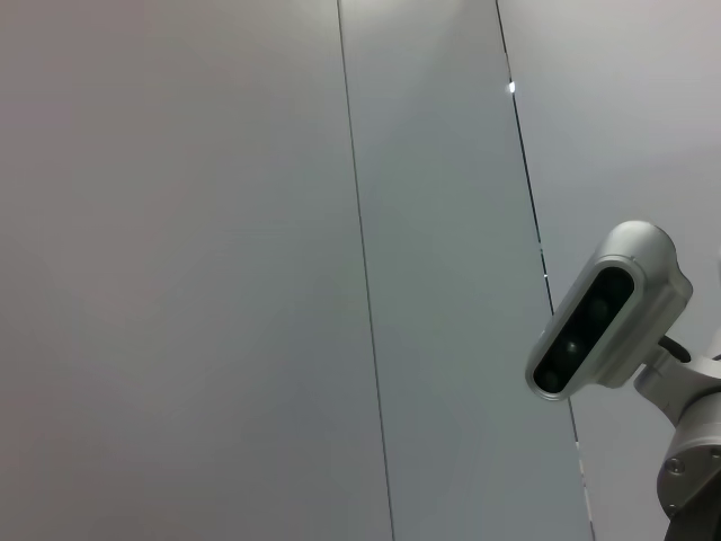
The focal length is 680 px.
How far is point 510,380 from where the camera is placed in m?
0.87

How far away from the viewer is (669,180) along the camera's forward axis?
0.89 m

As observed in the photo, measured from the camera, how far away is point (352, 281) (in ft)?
2.32

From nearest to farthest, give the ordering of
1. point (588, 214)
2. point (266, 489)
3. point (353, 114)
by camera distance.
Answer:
point (266, 489), point (353, 114), point (588, 214)

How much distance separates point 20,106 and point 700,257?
2.490ft

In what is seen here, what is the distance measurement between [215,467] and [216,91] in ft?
1.10

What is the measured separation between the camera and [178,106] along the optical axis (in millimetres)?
601

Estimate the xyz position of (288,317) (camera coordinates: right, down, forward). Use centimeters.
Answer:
(-5.9, 4.1, 63.3)

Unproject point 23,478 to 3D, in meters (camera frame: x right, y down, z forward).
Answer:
(-0.209, 0.130, 0.439)

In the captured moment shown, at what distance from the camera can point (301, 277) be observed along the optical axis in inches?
25.88

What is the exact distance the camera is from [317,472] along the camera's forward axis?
611 mm

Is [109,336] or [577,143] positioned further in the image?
[577,143]

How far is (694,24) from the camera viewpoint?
89.2 centimetres

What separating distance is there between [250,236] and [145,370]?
0.16m

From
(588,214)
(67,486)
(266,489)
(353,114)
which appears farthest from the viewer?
(588,214)

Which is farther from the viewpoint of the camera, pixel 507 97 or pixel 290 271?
pixel 507 97

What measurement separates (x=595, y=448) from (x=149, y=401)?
647mm

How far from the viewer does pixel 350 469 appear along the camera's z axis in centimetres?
64.2

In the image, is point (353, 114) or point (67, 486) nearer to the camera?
point (67, 486)

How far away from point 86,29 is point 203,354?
277 mm

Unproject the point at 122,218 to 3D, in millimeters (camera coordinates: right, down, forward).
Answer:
(-178, -43, 534)

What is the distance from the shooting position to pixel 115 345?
0.50m

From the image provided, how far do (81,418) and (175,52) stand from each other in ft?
1.08
